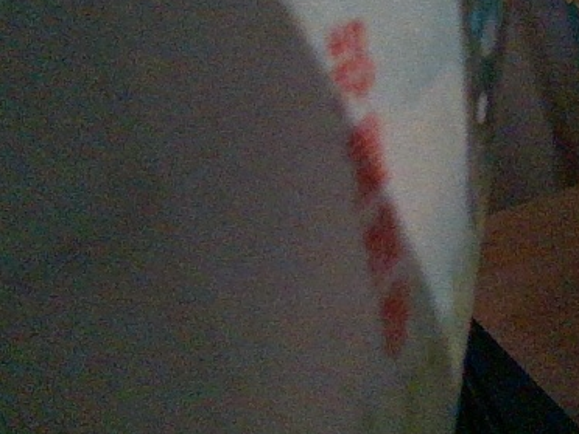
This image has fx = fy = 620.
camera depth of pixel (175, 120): 0.051 metres
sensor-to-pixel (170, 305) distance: 0.053 metres
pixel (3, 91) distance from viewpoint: 0.048 metres
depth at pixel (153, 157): 0.051 metres
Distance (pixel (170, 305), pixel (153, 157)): 0.012 metres
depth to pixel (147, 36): 0.050 metres
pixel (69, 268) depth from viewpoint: 0.050 metres
